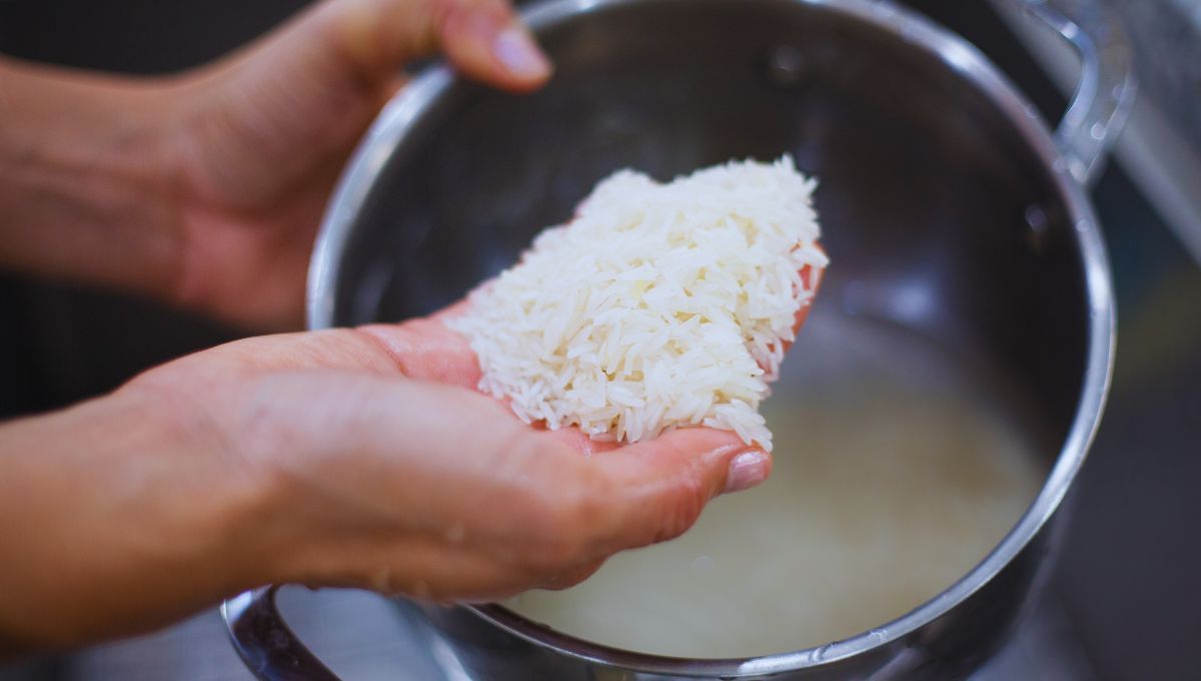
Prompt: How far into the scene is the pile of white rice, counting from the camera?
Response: 289 mm.

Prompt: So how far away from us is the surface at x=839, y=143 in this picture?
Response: 390 mm.

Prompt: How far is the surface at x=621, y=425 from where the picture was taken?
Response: 280 mm.

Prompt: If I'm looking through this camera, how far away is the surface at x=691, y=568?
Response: 356 mm.

